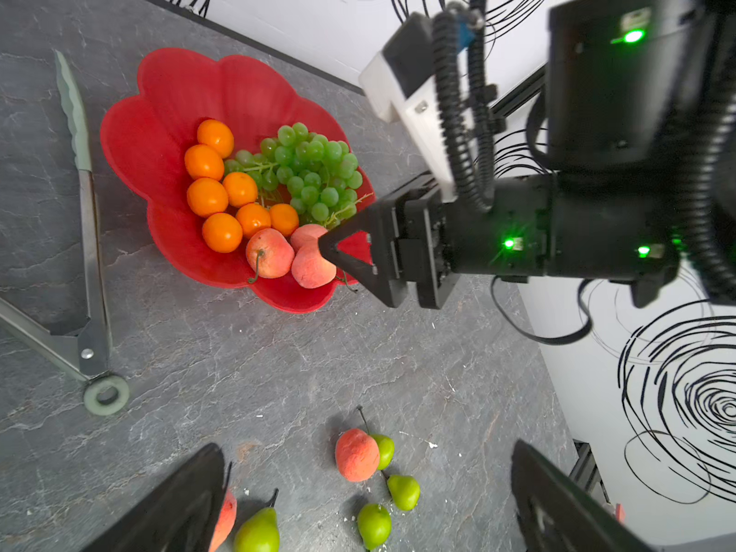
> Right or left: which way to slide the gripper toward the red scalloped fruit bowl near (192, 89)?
left
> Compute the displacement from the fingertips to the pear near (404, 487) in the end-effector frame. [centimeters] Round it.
right 4, down 23, forward 13
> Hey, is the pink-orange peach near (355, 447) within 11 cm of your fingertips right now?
no
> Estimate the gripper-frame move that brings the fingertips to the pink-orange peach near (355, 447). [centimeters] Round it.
left 1, down 17, forward 13
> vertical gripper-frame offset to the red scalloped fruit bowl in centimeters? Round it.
up 11
